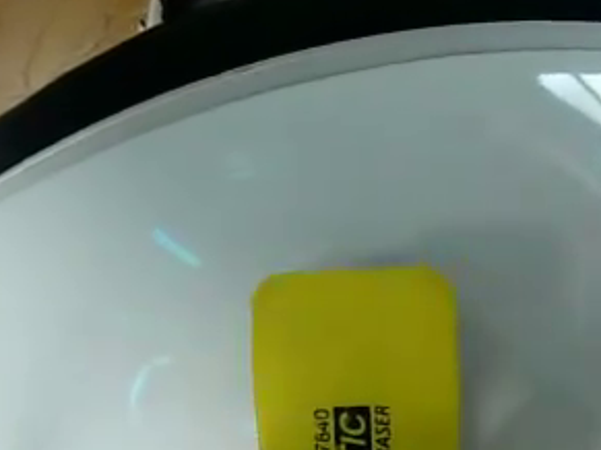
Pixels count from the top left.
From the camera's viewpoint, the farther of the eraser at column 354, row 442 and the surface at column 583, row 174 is the surface at column 583, row 174.
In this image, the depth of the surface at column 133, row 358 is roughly 0.137 m.
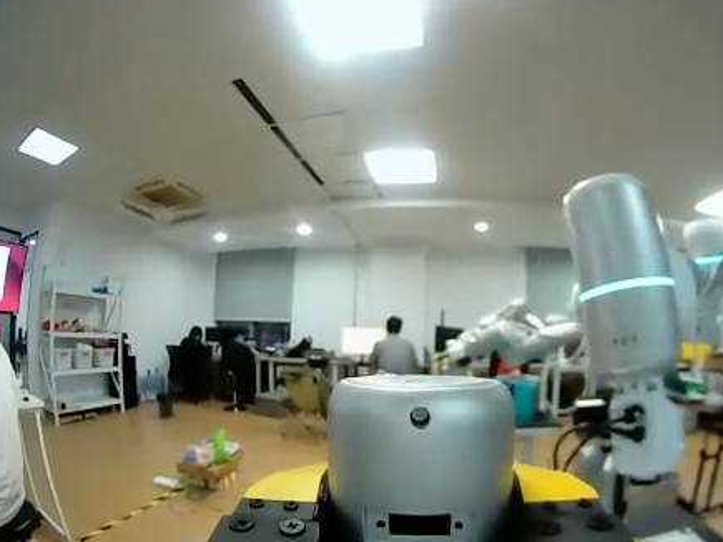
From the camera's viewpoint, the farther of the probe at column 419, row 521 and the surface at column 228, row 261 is the surface at column 228, row 261.
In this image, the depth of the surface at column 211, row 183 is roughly 3.458 m.
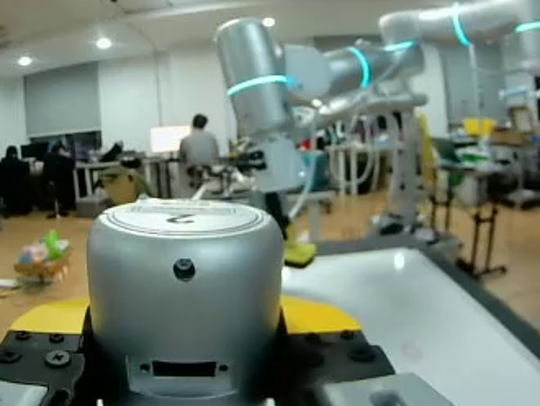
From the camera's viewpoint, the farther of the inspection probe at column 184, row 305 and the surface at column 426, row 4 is the surface at column 426, row 4.
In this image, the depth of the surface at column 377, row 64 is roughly 0.737 m.
